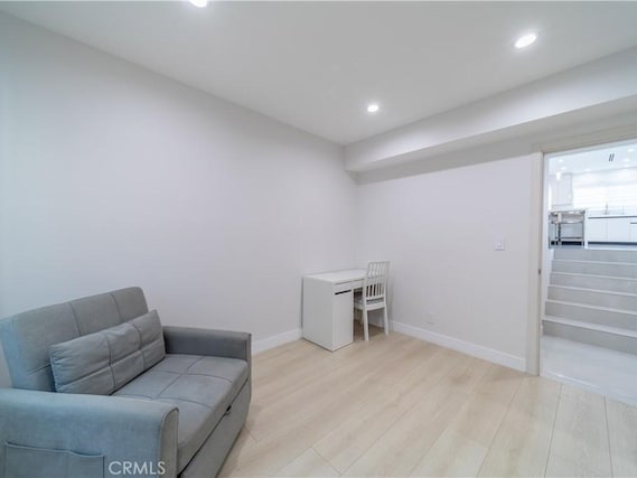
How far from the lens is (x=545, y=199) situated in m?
2.56

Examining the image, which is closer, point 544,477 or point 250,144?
point 544,477

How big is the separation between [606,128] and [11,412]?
3997 mm

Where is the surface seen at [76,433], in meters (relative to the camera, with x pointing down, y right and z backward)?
(0.75, -0.93, -0.97)

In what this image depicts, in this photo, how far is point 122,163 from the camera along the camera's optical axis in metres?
1.88

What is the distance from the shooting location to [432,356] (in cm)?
272

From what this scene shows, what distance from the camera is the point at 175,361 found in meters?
1.62

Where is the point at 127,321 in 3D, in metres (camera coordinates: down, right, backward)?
(0.52, -1.20, -1.58)

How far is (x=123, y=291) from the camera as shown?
5.48 ft

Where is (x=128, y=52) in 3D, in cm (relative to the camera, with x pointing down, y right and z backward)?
(-135, -137, -182)

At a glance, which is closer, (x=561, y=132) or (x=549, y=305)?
(x=561, y=132)

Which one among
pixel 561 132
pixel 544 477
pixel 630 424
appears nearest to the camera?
pixel 544 477

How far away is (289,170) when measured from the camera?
301 cm

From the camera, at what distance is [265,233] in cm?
279

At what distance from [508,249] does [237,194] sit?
270 cm

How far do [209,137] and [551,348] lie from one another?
424 centimetres

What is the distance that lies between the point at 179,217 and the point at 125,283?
2.11ft

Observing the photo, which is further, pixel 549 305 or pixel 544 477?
pixel 549 305

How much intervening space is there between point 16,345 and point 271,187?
85.3 inches

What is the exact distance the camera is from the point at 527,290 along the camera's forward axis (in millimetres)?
2417

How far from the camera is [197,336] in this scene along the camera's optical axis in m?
1.74

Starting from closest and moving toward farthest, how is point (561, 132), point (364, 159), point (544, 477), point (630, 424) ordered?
1. point (544, 477)
2. point (630, 424)
3. point (561, 132)
4. point (364, 159)

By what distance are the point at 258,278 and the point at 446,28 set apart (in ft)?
8.23
